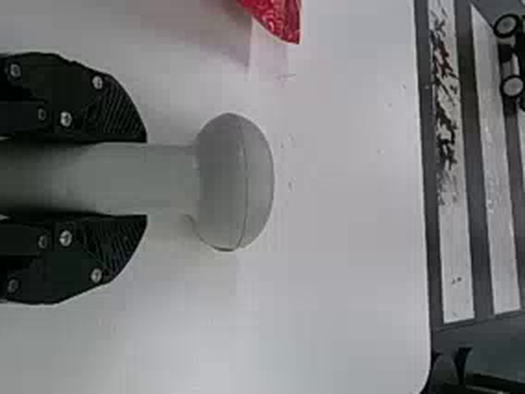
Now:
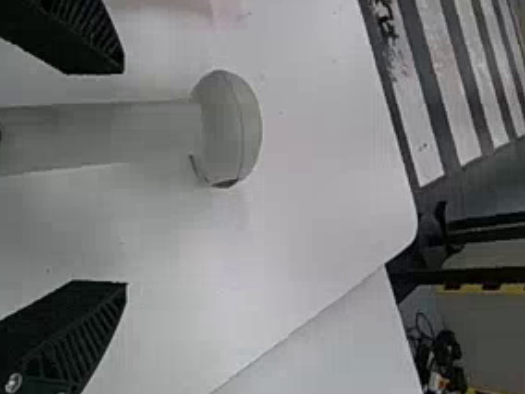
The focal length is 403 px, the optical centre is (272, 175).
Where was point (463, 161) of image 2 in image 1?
[497, 310]
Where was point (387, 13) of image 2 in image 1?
[449, 137]
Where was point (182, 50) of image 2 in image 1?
[198, 87]
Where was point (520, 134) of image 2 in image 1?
out of view
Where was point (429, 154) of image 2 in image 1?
[462, 290]
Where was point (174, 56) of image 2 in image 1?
[187, 90]
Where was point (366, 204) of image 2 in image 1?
[370, 330]
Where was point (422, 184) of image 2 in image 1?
[447, 320]
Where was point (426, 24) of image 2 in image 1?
[486, 159]
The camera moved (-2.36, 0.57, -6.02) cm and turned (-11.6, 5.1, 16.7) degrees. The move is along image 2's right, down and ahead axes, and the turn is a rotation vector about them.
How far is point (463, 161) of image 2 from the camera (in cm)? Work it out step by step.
Match in image 1: (497, 310)
Lens distortion: small
With the camera's turn undone = (497, 310) rotated by (11.6, -5.1, -16.7) degrees = (462, 162)
Parallax in x = 462 - 463 = -1 px, too small to triangulate
Estimated depth ≈ 284.4 cm
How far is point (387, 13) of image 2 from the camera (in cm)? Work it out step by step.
Match in image 1: (449, 137)
Lens distortion: small
With the camera's turn undone = (449, 137) rotated by (11.6, -5.1, -16.7) degrees = (386, 10)
Parallax in y = 10 - 13 = -3 px, too small to triangulate
Estimated depth ≈ 241.1 cm
